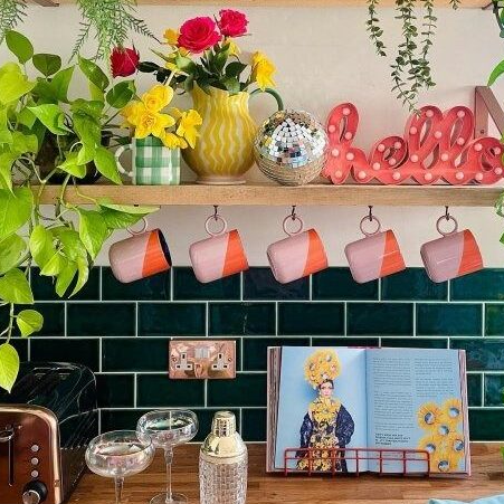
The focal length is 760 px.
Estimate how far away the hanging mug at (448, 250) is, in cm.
157.9
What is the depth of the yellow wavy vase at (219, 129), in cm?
152.8
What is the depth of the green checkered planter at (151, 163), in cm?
146.2
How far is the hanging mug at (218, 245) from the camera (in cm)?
157.4
